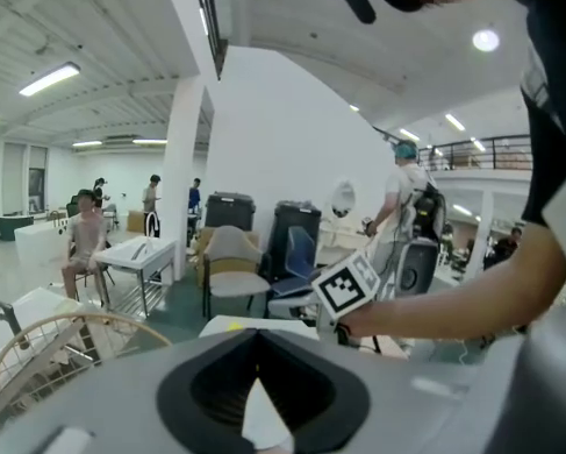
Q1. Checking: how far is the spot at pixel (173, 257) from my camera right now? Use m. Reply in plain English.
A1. It's about 1.63 meters away.

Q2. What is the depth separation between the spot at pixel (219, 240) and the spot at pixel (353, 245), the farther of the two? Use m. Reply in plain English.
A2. Estimated 1.43 meters.

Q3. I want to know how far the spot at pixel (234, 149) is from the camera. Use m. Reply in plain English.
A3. Approximately 2.45 meters.

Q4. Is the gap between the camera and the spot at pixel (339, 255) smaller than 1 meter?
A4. No

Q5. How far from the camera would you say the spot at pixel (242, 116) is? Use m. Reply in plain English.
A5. It's about 2.41 meters away.

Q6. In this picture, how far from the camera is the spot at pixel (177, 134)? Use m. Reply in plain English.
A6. Close to 1.49 meters.

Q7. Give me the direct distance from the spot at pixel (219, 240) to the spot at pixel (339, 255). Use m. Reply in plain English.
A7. ~2.04 meters

